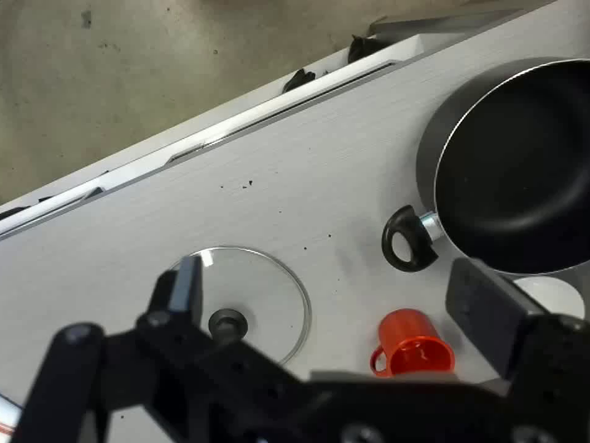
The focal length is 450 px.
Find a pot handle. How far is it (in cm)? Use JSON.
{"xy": [403, 223], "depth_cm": 53.3}
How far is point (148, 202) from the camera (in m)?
0.661
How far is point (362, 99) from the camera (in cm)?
58.5
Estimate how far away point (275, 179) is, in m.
0.635
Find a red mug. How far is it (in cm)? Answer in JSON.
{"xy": [414, 348], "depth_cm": 66.4}
